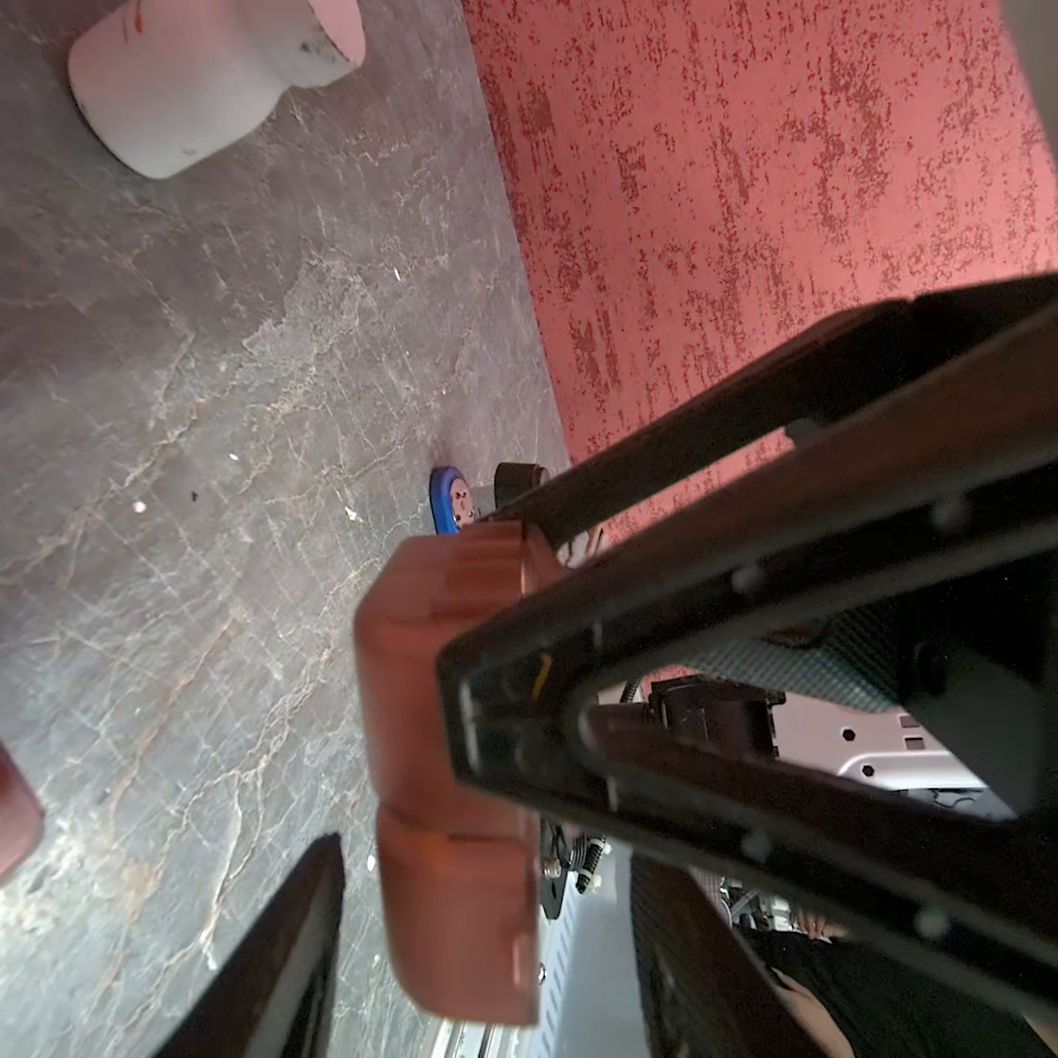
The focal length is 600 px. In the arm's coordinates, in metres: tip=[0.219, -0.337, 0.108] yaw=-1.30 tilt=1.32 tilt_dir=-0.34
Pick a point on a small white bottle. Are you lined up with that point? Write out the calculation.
Small white bottle: pixel (180, 71)
Going straight down, the gripper lands at: (68, 864)
Gap right in the picture ≈ -0.048 m (measured in the arm's xy plane; from this camera angle, the point appears right of the landing spot)
Gap up in the picture ≈ 0.165 m
Picture right, in the arm's axes = (cos(yaw), sin(yaw)) = (cos(-1.30), sin(-1.30)) = (0.267, -0.964)
Picture up, in the arm's axes = (-sin(yaw), cos(yaw)) = (0.964, 0.267)
Move = gap right * picture right + gap up * picture up = -0.048 * (0.267, -0.964) + 0.165 * (0.964, 0.267) = (0.146, 0.090) m
Goal = tip + move = (0.219, -0.337) + (0.146, 0.090) = (0.365, -0.247) m
Length of the move = sqrt(0.146^2 + 0.090^2) = 0.172 m
Lined up (within 0.02 m)? 0.172 >= 0.02, so no
